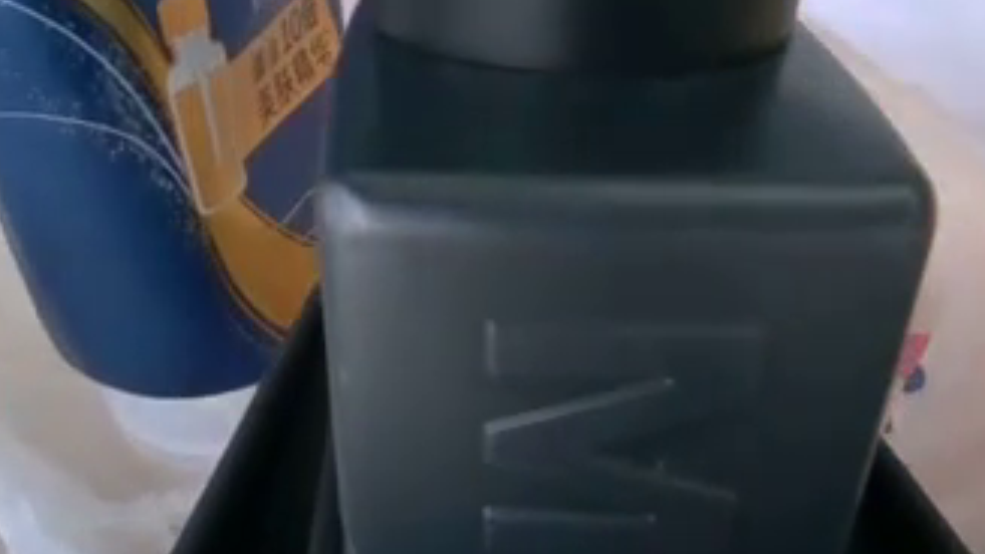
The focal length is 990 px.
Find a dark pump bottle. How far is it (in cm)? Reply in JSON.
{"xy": [628, 194], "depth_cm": 5.3}
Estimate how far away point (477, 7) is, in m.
0.062
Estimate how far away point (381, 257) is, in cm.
5.3
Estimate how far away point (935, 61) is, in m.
0.154
